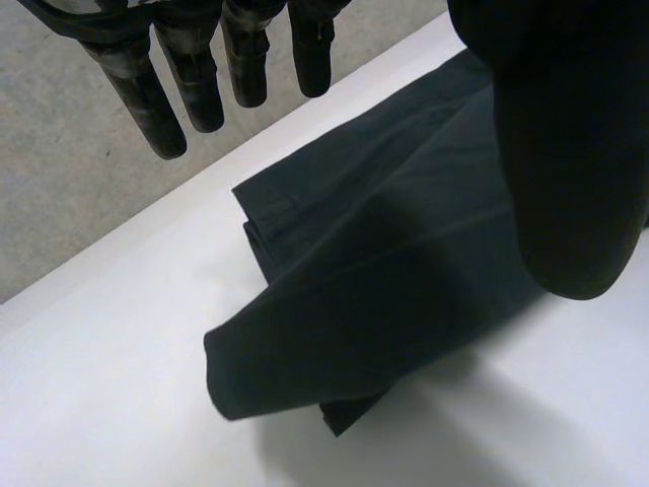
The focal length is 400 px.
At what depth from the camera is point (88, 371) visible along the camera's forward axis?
346 mm

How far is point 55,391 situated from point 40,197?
36.7 centimetres

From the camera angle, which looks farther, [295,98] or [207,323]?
[295,98]

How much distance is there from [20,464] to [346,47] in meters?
0.741

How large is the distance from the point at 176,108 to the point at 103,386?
0.460m

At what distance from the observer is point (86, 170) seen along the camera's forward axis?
60.5 cm

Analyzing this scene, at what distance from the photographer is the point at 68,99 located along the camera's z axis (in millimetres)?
566

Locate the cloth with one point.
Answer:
(385,275)

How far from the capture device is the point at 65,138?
0.579 metres

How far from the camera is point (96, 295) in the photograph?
46.5 cm

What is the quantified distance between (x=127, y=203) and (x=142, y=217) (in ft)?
0.149

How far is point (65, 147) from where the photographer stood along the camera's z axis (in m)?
0.583

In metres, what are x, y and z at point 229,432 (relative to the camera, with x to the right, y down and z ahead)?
(-0.056, 0.109, 0.232)

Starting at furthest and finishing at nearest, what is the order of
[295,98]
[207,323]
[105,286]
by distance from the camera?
[295,98] > [105,286] > [207,323]

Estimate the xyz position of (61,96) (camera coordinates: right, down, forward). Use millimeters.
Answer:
(-376, -214, 561)

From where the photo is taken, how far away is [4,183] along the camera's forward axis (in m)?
0.564

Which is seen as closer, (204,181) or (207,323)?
(207,323)

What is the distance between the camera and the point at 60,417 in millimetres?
314
